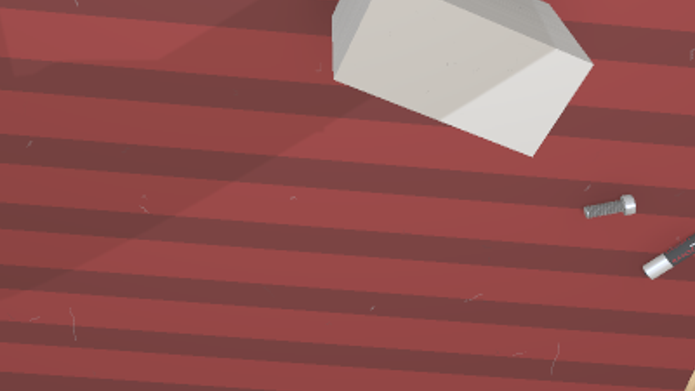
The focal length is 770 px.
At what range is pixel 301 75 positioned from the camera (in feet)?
1.470

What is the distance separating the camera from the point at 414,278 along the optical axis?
0.536 metres

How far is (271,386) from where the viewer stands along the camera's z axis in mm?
590

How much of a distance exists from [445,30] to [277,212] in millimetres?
197

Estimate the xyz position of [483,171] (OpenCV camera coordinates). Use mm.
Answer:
(85, -16, 489)

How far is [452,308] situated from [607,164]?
0.147 meters

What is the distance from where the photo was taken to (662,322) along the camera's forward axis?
1.848 ft

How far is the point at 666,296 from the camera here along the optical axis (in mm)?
550

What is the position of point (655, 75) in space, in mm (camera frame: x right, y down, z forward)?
(180, -70, 455)

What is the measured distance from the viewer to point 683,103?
466 millimetres

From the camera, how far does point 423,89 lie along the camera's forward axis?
365 millimetres

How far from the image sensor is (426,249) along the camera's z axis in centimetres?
52.2

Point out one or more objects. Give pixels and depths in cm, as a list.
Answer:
- battery (676, 254): 51.8 cm
- block (454, 46): 35.3 cm
- bolt (612, 207): 49.6 cm
